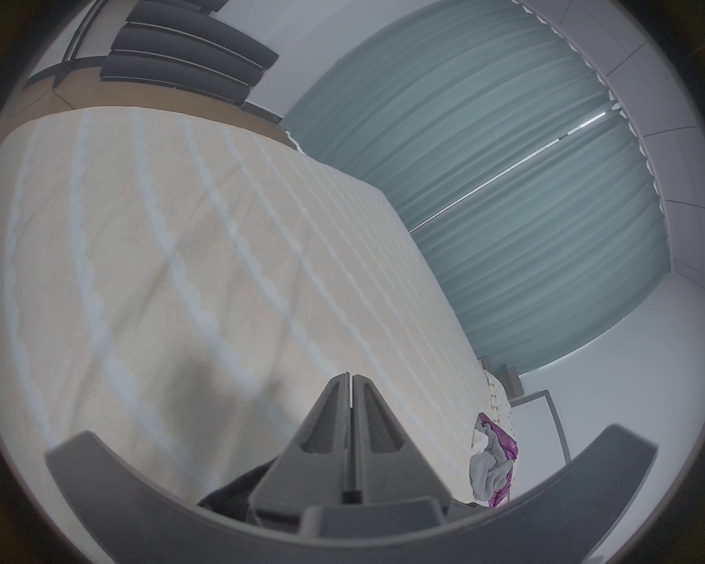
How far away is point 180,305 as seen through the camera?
0.117 m

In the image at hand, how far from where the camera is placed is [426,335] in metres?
0.500

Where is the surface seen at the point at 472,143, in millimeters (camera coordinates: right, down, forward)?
(826, -954, 984)

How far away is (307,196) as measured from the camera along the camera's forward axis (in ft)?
1.171

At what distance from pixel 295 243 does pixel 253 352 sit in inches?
6.39

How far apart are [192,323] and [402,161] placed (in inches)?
59.17

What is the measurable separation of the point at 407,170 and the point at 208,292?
57.02 inches

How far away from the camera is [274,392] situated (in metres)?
0.144

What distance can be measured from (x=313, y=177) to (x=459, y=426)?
2.529ft

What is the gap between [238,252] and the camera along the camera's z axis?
0.183 meters

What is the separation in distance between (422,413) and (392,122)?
1683mm

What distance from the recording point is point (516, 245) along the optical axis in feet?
3.548

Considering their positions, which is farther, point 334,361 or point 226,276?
point 334,361

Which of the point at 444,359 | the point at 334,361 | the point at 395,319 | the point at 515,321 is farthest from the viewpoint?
the point at 515,321

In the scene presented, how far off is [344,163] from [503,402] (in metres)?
2.063

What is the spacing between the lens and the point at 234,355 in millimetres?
135

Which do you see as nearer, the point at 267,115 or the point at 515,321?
the point at 515,321

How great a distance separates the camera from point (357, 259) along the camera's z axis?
38.9cm

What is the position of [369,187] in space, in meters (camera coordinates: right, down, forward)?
(0.092, -0.497, 0.931)

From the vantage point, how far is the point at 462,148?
3.362 feet

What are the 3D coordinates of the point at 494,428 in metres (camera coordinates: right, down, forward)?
(0.511, 0.524, 0.470)

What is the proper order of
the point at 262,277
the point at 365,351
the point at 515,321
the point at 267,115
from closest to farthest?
the point at 262,277
the point at 365,351
the point at 515,321
the point at 267,115

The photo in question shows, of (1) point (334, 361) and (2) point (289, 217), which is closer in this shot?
(1) point (334, 361)
